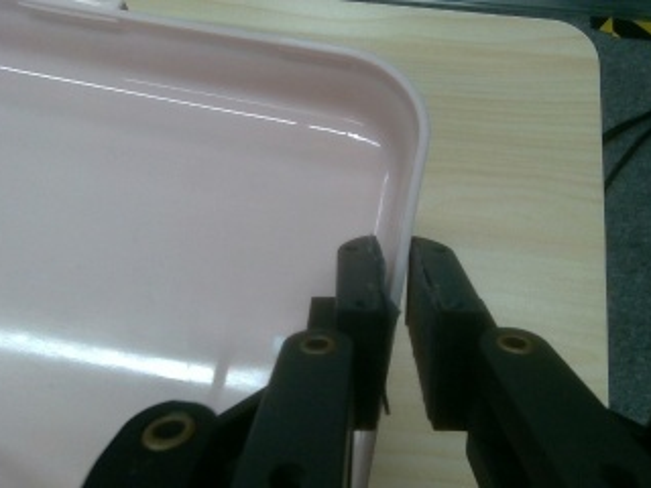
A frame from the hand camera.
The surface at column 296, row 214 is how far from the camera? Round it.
~17 cm.
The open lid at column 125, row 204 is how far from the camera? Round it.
~18 cm.
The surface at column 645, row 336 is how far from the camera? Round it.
~76 cm.
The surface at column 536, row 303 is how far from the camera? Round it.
~20 cm.
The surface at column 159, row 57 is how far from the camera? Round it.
~18 cm.
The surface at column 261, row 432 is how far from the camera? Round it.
~5 cm.
